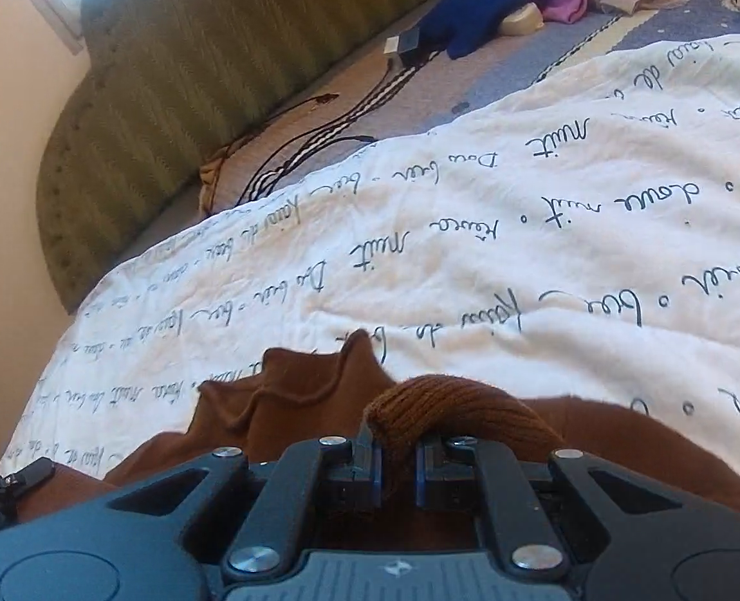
As for the surface at x=280, y=536 and the green striped headboard at x=250, y=2, the farther away is the green striped headboard at x=250, y=2.
The scene depth at the blue cloth at x=469, y=18 is 65.2 centimetres.
As the crow flies, the surface at x=126, y=93 to the surface at x=576, y=217 is 89.4 centimetres.
The depth of the surface at x=576, y=217 is 24.3 centimetres.
